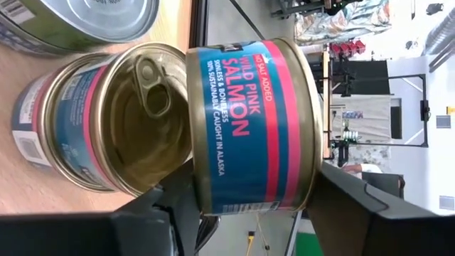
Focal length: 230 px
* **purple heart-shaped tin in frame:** N
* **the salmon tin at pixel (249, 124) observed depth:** 7.8 cm
